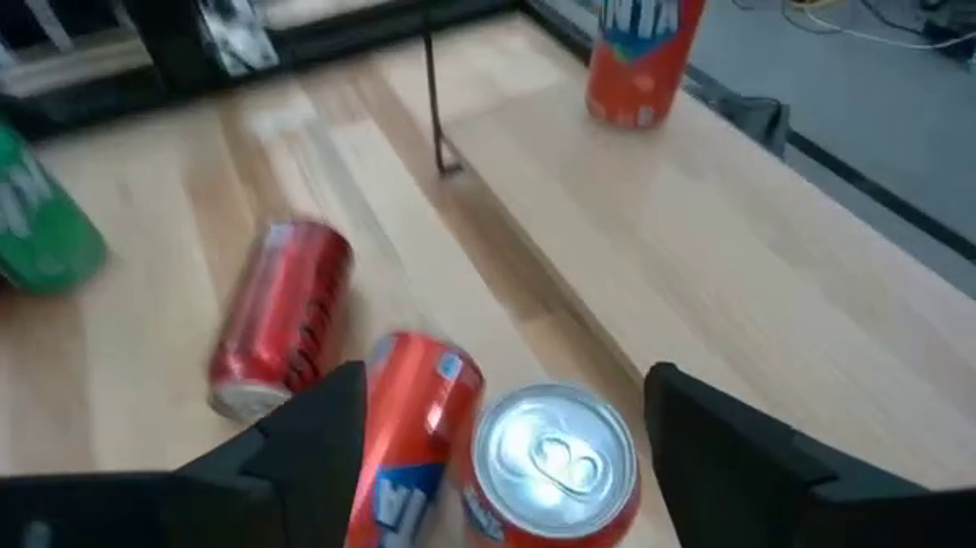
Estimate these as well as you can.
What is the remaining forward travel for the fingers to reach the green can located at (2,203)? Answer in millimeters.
Approx. 214 millimeters
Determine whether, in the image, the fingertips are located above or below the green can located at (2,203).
Below
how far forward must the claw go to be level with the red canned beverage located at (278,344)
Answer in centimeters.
Approx. 15.6 centimeters
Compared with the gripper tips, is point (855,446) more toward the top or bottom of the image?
Bottom
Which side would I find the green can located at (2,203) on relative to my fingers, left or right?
Left
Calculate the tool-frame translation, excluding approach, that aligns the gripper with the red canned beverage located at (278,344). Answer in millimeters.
Left by 107 millimeters; down by 67 millimeters
